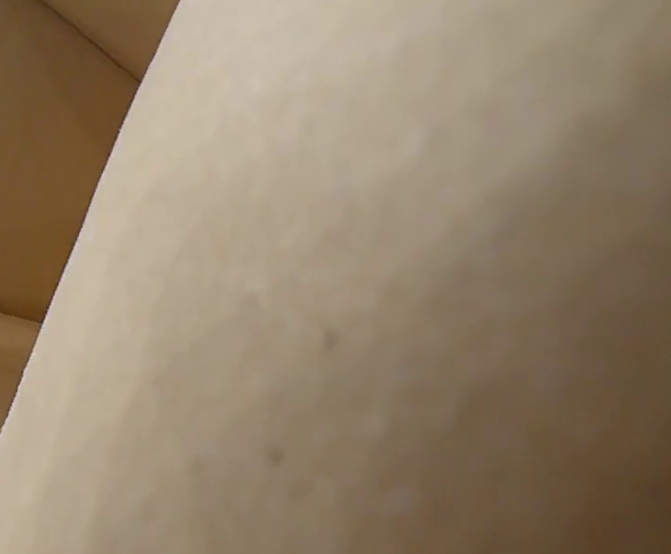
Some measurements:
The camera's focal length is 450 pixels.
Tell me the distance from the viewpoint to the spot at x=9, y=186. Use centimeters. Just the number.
34.0
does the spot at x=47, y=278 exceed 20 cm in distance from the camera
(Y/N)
Y
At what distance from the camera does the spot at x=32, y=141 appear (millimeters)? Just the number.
347
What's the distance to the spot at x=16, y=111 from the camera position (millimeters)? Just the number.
334
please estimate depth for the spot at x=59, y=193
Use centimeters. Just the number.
36.8
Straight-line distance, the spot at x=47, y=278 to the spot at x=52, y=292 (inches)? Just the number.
0.5
